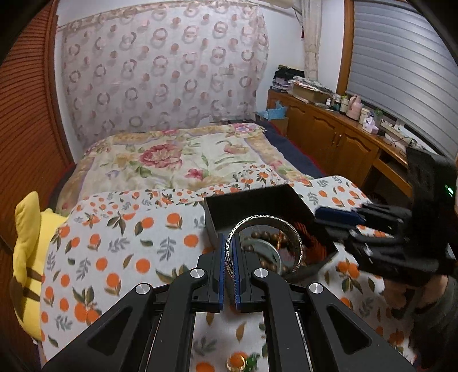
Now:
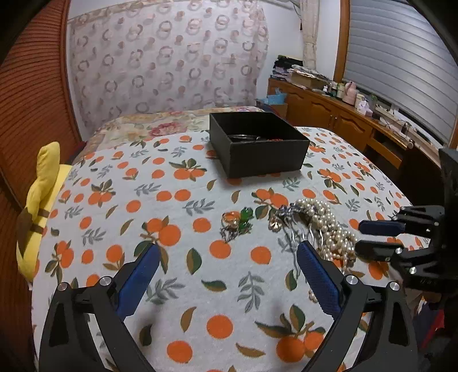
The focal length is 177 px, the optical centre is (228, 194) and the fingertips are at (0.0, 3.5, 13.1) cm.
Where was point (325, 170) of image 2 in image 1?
[344, 262]
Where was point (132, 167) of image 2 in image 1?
[112, 272]
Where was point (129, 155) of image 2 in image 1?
[107, 246]
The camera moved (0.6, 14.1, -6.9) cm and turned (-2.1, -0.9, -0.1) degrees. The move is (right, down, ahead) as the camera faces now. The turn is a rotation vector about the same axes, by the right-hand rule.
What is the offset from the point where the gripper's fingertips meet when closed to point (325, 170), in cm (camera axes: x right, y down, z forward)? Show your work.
In image 1: (344, 262)
Lens distortion: too large to triangulate
Depth ≈ 28.5 cm
Right of the camera ≈ 17.6 cm
Down from the camera ≈ -4.4 cm
Offset = (right, down, depth) − fingertips = (17.6, -4.4, 28.5) − (0.0, 3.5, 13.1) = (17.6, -7.9, 15.4) cm
Between the fingers? no
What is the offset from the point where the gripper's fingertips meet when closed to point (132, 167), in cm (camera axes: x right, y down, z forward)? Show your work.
In image 1: (112, 272)
Lens distortion: too large to triangulate
Depth ≈ 25.6 cm
Right of the camera ≈ -15.8 cm
Down from the camera ≈ -4.4 cm
Offset = (right, down, depth) − fingertips = (-15.8, -4.4, 25.6) − (0.0, 3.5, 13.1) = (-15.8, -7.9, 12.5) cm
Between the fingers? no
